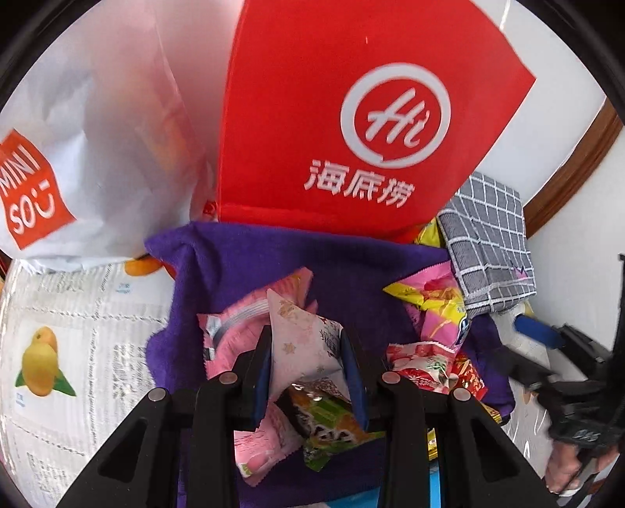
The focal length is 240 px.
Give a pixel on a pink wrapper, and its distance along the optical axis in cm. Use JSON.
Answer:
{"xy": [257, 450], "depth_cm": 11.0}

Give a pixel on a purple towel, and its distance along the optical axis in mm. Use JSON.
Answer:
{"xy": [241, 257], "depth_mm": 195}

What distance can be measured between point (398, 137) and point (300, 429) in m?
0.200

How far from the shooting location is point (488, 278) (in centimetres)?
23.1

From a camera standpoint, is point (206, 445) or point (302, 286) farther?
point (302, 286)

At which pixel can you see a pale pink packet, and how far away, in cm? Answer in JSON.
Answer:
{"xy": [302, 343], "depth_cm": 10.0}

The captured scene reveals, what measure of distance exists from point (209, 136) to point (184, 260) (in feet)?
0.487

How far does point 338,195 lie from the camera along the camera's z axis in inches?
7.37

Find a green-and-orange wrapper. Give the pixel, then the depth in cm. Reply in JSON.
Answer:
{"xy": [332, 424], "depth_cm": 10.8}

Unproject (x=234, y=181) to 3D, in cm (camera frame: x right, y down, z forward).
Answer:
(-5.3, -6.5, 16.2)

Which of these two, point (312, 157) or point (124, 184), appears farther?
point (312, 157)

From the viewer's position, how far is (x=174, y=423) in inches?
2.31

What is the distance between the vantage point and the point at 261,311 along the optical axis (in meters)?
0.136

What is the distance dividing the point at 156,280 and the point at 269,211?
114mm

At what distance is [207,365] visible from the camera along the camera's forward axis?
0.142 meters

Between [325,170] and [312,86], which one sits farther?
[325,170]

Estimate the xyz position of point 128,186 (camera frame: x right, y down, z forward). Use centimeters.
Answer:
(-11.5, -5.4, 11.5)

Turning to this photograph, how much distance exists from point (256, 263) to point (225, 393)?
0.470 ft

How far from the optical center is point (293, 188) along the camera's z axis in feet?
0.576

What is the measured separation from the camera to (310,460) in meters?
0.126

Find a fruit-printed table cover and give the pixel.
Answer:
[70,331]

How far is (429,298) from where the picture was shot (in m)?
0.199
